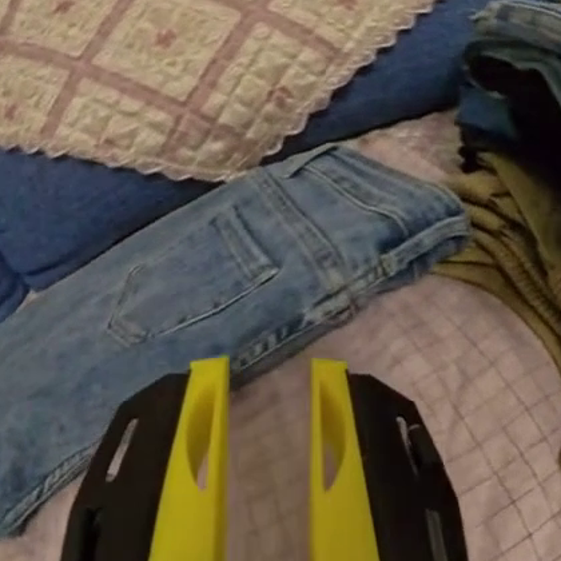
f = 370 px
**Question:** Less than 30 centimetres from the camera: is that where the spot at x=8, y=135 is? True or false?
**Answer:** false

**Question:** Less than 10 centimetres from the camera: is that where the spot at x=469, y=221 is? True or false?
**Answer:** false

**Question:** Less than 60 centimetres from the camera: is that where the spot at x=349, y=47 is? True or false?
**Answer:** true

